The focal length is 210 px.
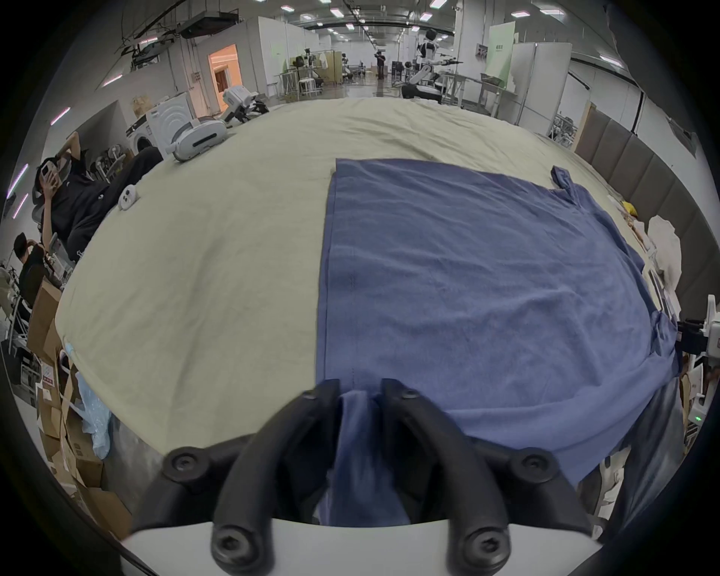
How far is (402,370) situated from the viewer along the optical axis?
137 mm

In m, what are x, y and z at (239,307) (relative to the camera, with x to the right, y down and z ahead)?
(-0.095, 0.015, 0.149)

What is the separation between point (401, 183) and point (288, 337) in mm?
236

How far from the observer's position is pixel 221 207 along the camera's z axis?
22.6 cm

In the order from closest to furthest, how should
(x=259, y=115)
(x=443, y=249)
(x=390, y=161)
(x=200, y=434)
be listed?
(x=200, y=434), (x=443, y=249), (x=390, y=161), (x=259, y=115)

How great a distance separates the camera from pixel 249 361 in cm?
12.8

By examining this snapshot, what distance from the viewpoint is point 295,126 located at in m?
0.409

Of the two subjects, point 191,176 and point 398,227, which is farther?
point 191,176

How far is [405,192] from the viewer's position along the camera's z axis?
24.9 cm

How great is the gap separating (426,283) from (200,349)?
0.638 ft

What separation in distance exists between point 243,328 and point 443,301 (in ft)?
0.522

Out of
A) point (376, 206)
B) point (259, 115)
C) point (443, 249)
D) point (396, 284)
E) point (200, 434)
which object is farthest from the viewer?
point (259, 115)

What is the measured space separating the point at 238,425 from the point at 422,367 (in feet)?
0.433

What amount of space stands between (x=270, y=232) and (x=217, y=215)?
10.0cm

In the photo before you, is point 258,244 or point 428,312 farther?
point 258,244

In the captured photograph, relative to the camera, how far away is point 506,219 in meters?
0.233

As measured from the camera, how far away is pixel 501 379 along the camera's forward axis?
13.2 centimetres

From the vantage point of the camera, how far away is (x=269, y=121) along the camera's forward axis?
19.35 inches

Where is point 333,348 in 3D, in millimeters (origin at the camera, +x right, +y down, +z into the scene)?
(-18, 39, 133)

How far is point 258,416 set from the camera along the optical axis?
0.357ft

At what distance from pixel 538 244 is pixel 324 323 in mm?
278

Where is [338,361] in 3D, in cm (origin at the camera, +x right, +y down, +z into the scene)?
(-1.4, 4.6, 12.9)
